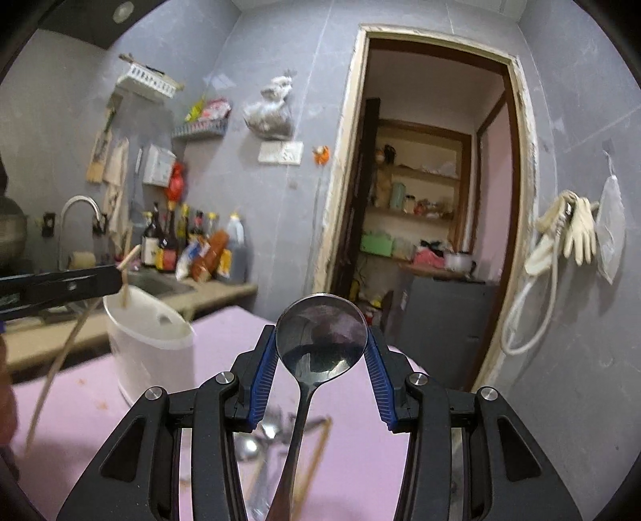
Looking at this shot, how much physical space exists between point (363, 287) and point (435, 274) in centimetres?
102.1

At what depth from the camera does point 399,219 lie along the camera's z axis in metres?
2.002

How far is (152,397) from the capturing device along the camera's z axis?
0.198ft

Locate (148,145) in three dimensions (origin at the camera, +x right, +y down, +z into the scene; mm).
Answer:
(-711, -510, 755)

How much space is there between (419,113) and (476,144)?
56.9cm

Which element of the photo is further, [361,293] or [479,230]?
[361,293]

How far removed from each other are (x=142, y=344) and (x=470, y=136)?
239.2cm

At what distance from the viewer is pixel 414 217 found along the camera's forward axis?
6.412 feet

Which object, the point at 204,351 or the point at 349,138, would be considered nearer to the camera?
the point at 204,351

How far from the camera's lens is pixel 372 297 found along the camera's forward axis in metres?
2.070

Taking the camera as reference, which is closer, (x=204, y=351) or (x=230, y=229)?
(x=204, y=351)

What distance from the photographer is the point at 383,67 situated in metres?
1.281

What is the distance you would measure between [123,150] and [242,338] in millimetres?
841

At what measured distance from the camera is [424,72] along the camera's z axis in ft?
3.938

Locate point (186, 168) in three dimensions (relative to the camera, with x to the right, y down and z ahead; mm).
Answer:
(-622, -466, 973)

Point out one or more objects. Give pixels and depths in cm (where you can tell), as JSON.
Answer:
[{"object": "holder", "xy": [152, 345], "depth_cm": 16.5}, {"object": "doorway", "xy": [425, 225], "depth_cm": 194.2}, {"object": "pink cloth", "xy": [100, 401]}, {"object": "metal spoon", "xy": [321, 341], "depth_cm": 10.8}]

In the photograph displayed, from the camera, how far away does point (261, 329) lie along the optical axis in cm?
51.5

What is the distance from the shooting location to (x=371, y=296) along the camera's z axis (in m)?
2.072
